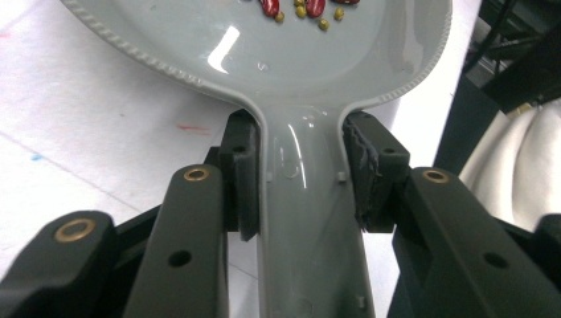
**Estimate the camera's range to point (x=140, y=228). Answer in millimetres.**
around 71 mm

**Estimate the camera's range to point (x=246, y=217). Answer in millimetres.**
around 83 mm

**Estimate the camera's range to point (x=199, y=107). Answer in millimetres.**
around 129 mm

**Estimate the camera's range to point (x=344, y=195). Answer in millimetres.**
around 89 mm

